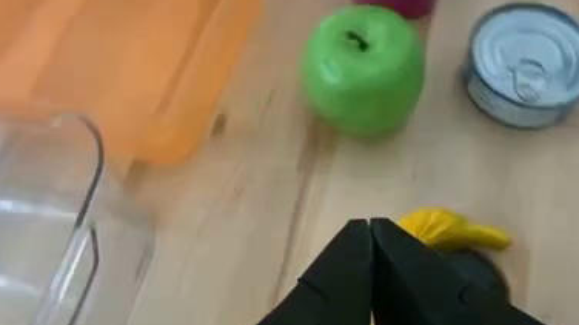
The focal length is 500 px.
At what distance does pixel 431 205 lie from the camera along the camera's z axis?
31.4cm

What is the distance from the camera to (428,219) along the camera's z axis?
28.2 cm

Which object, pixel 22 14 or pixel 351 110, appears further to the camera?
pixel 22 14

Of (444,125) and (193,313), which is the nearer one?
(193,313)

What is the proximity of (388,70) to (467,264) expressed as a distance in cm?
11.4

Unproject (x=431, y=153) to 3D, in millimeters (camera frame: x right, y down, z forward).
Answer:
(96, -6, 329)

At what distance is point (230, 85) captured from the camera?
0.37m

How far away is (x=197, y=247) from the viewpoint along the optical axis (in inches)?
12.47

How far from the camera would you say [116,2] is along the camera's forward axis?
41.0cm

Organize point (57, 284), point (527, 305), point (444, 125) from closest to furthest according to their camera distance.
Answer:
point (527, 305) → point (57, 284) → point (444, 125)

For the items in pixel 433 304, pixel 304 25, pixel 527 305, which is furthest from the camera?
pixel 304 25

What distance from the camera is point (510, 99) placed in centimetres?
30.8

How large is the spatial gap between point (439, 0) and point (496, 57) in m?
0.09

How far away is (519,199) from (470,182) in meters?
0.03

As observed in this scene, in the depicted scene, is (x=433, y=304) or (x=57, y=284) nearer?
(x=433, y=304)

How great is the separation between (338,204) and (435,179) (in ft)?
0.22

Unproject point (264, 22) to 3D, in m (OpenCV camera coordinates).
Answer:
(-0.019, -0.110, 0.389)

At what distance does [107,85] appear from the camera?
14.75 inches

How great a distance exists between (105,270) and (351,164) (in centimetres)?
16.8

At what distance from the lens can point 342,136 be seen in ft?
1.12

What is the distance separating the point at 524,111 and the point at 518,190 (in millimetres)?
51

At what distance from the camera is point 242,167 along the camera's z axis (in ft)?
1.11

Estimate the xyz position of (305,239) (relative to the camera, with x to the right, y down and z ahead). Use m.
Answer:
(0.011, 0.048, 0.312)
